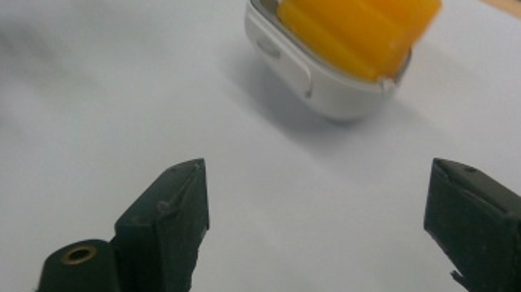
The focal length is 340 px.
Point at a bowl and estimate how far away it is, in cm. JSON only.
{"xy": [313, 82], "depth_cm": 21.5}
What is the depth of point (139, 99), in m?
0.28
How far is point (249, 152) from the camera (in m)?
0.25
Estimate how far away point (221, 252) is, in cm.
20.7
